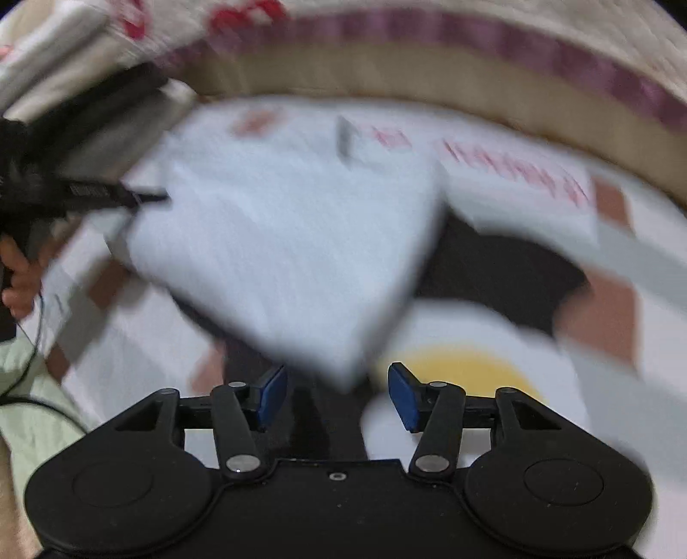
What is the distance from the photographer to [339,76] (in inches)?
13.55

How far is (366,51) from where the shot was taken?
293 millimetres

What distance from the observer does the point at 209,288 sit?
22.3 cm

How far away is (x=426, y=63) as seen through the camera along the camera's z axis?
27.4cm

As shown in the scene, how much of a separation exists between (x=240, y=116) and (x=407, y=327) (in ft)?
1.378

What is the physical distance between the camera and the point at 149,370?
0.707 ft

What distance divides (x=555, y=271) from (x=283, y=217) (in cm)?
21.3

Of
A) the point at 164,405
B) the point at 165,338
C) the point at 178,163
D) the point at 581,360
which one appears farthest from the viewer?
the point at 178,163

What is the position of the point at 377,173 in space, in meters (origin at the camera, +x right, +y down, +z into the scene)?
(0.037, -0.110, 0.271)

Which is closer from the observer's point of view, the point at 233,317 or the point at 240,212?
the point at 233,317

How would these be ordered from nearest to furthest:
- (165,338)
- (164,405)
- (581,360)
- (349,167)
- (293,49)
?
(164,405)
(581,360)
(165,338)
(349,167)
(293,49)

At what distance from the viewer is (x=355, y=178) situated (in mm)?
265

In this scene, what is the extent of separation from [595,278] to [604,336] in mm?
48

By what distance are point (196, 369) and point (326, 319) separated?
0.100m

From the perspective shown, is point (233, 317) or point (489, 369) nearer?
point (489, 369)

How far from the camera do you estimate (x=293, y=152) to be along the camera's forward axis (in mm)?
325

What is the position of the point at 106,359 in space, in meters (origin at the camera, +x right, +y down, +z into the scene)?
(-0.205, 0.056, 0.230)

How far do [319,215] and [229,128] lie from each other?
28.2 cm

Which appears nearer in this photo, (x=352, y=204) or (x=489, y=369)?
(x=489, y=369)

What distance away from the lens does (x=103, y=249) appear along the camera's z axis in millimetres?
321

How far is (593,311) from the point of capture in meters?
0.172

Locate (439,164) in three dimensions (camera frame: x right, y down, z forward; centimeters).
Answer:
(9.8, -12.5, 27.4)

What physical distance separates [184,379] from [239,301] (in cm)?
6.9
